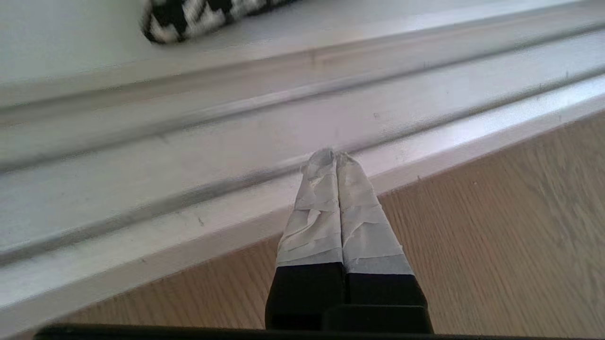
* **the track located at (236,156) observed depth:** 16.7 centimetres
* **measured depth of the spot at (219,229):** 16.2 centimetres
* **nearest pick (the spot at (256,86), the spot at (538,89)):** the spot at (256,86)
